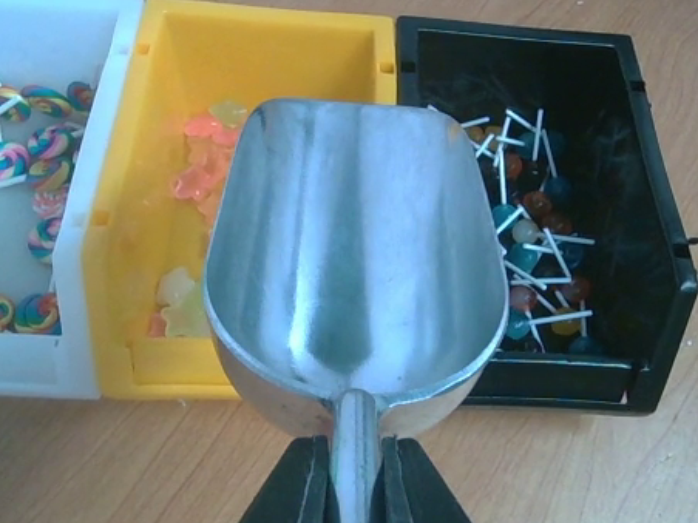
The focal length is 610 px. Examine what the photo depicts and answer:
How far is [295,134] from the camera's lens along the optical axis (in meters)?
0.144

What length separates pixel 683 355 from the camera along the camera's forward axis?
31.1 cm

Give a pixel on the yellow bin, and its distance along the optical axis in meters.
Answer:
(274, 33), 0.289 meters

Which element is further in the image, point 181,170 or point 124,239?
point 181,170

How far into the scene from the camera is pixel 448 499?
0.235 ft

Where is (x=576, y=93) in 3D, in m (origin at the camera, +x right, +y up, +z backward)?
(0.124, 0.091, -0.326)

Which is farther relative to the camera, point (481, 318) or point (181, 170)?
point (181, 170)

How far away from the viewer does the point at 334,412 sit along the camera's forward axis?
89mm

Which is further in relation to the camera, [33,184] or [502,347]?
[33,184]

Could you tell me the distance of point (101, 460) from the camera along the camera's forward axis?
26.7cm

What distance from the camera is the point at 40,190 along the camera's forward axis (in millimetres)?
311

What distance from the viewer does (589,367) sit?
0.846ft

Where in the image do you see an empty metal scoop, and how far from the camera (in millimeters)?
(359,258), 119 millimeters

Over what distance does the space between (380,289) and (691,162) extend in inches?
13.13

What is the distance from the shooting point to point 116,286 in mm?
242

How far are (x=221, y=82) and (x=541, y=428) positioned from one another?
23.6cm

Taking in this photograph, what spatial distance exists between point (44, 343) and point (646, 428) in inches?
10.89

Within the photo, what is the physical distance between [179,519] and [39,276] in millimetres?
137

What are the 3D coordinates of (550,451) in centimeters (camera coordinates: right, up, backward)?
(9.5, -9.0, -28.4)
